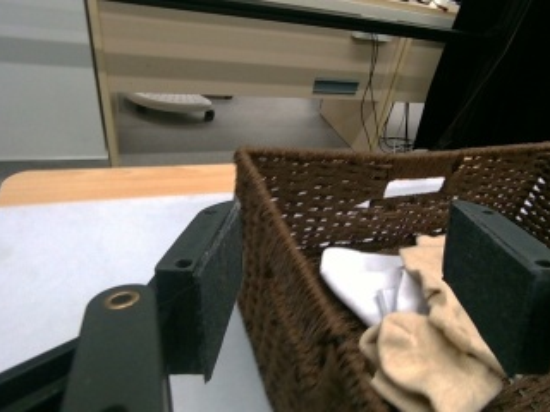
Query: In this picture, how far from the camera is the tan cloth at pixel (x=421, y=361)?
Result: 23.0 centimeters.
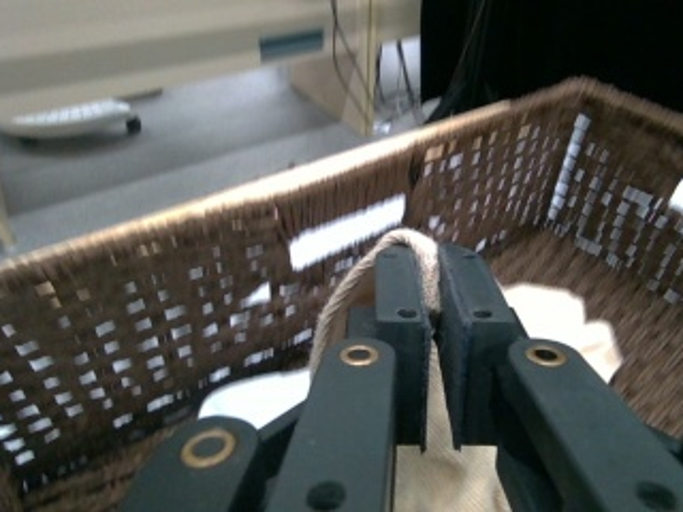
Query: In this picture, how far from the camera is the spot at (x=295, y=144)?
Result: 174.0 centimeters.
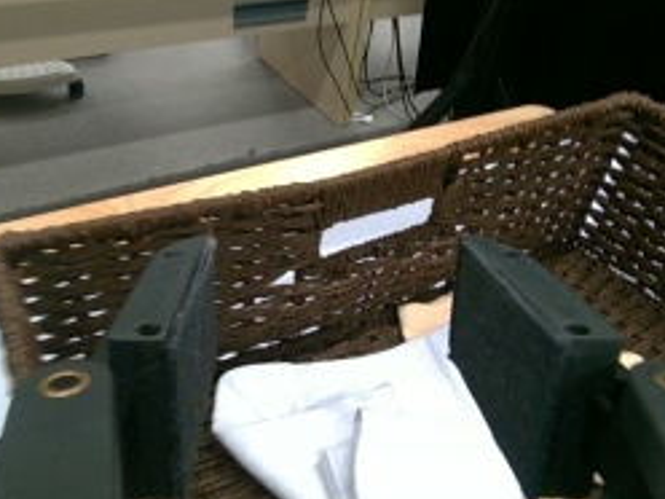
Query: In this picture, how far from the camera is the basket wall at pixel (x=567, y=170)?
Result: 38.5 centimeters.
